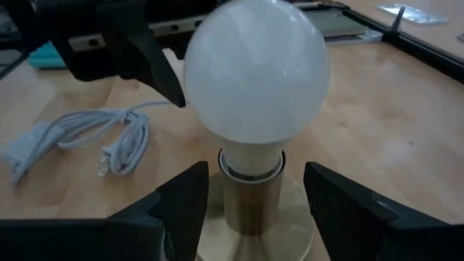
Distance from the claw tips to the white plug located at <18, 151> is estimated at 0.240 m.
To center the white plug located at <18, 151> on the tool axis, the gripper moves 0.213 m to the left and 0.039 m down.
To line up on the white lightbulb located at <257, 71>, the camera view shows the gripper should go up.
